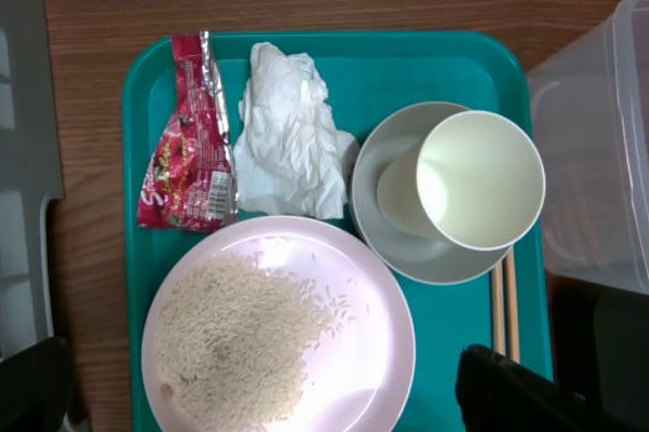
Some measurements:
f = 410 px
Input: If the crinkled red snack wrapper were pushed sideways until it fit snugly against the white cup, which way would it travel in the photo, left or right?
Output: right
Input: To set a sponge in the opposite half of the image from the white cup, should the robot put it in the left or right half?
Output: left
